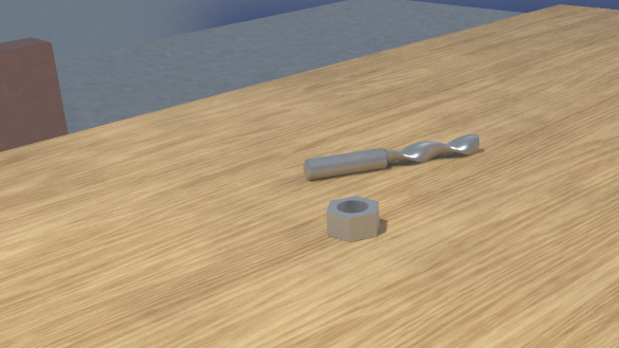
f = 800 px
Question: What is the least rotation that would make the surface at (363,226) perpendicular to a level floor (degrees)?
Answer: 0°

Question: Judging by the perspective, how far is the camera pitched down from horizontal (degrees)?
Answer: 21°

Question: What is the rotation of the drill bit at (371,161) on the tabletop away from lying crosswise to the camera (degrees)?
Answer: 17°

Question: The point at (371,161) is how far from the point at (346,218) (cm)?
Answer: 7.3 centimetres

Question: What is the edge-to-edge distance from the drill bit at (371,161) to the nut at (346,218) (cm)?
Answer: 4.6 centimetres

